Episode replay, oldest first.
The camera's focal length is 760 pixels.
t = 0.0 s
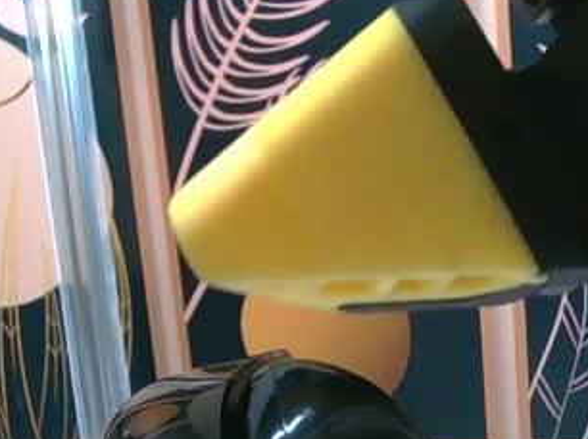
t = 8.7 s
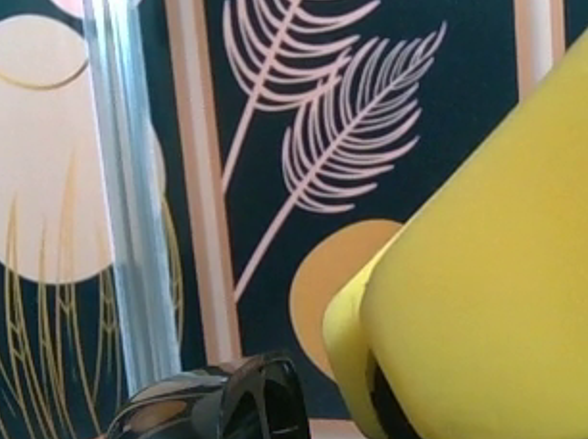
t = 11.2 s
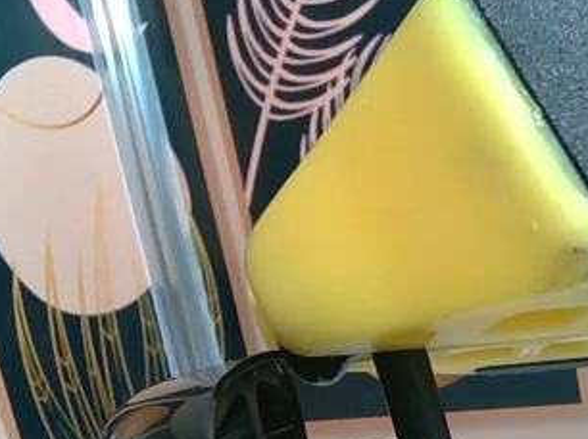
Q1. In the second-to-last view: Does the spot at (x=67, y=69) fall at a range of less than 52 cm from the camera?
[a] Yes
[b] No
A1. b

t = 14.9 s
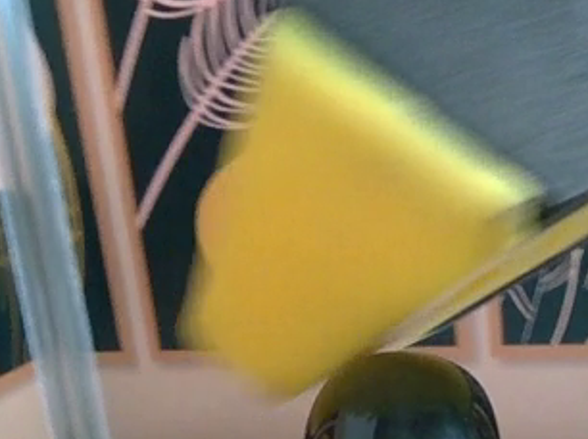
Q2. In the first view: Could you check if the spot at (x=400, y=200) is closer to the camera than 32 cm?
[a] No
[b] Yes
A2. b

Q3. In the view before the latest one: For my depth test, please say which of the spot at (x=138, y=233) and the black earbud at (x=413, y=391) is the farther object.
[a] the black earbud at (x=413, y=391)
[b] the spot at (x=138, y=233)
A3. b

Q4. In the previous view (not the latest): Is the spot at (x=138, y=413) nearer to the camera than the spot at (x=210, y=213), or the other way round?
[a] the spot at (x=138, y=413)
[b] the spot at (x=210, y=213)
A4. a

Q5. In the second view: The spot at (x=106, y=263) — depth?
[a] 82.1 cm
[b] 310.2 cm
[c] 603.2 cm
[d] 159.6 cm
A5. a

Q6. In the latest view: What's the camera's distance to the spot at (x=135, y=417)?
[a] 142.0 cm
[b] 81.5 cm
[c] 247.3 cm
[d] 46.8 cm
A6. b

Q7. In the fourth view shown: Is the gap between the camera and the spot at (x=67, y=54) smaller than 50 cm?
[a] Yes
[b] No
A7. b

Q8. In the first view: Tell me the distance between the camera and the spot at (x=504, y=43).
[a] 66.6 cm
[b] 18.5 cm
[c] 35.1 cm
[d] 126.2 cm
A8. a

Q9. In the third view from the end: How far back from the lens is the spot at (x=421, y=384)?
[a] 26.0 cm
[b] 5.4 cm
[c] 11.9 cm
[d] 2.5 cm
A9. b

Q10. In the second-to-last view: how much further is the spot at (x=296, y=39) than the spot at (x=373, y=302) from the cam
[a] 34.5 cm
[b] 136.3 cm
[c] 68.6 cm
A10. c

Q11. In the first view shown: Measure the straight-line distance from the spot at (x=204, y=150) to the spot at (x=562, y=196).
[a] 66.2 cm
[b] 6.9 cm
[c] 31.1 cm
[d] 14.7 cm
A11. a

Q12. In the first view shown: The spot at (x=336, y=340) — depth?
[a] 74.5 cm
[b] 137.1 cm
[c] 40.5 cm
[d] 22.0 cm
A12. a

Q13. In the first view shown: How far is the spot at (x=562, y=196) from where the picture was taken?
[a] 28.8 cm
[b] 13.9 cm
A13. b

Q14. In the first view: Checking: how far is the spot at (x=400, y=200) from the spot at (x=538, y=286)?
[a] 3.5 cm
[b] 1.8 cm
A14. a

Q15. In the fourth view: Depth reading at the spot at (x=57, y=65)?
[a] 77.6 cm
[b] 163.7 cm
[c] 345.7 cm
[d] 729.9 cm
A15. a

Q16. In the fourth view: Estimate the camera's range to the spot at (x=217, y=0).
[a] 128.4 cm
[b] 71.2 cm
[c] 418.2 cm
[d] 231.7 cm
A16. b

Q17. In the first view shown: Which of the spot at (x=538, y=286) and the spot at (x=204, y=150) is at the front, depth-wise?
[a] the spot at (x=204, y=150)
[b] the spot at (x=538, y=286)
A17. b

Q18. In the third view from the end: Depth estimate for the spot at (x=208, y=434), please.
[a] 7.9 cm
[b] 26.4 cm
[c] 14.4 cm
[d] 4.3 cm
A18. a

